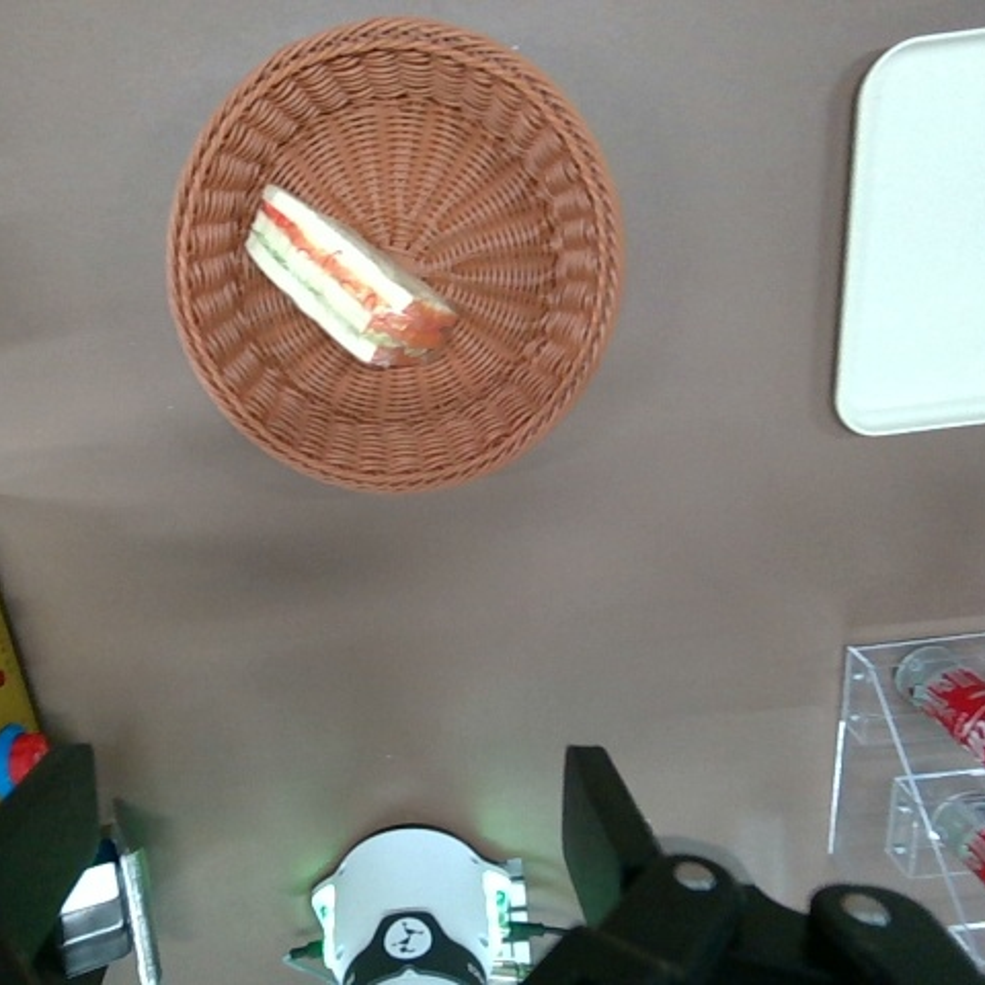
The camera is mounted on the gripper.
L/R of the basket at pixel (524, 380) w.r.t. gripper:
Right.
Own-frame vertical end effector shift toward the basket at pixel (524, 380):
Up.
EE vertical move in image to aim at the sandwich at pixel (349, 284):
Up.
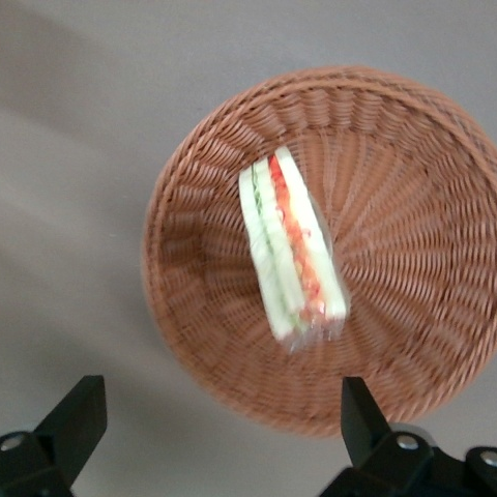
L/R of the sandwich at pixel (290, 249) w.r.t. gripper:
Right.
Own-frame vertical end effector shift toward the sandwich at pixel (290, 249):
Up.
